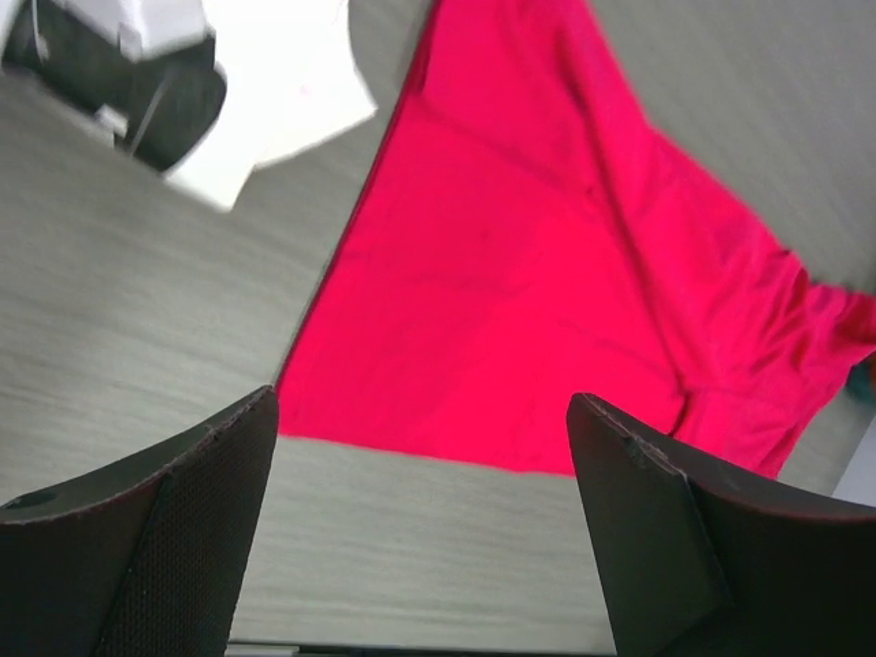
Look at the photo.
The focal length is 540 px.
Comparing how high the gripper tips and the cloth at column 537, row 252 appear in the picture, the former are lower.
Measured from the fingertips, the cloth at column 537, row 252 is 23.0 centimetres away.
